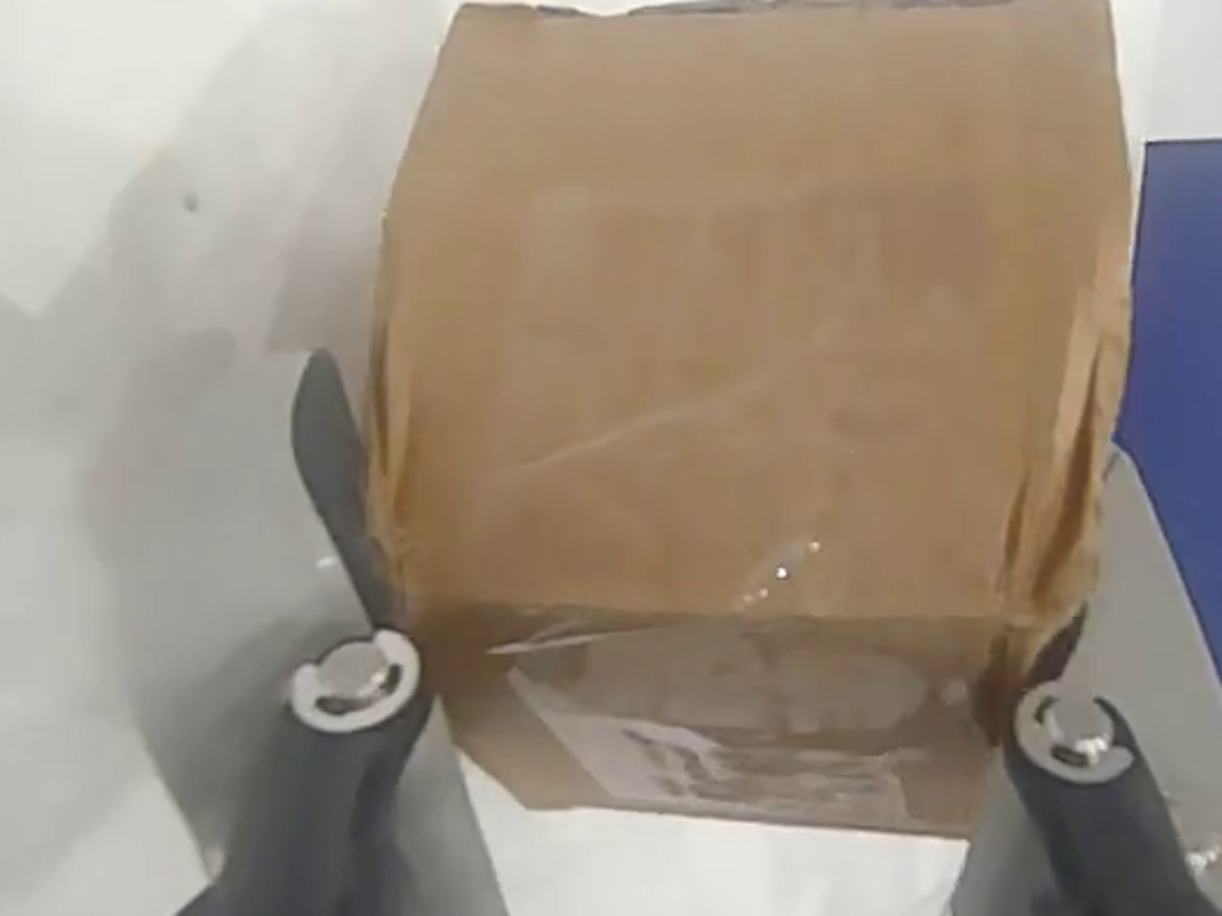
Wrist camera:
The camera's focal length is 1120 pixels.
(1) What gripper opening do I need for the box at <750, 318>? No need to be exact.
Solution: 73 millimeters.
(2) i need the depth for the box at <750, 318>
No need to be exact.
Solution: 110 millimeters.
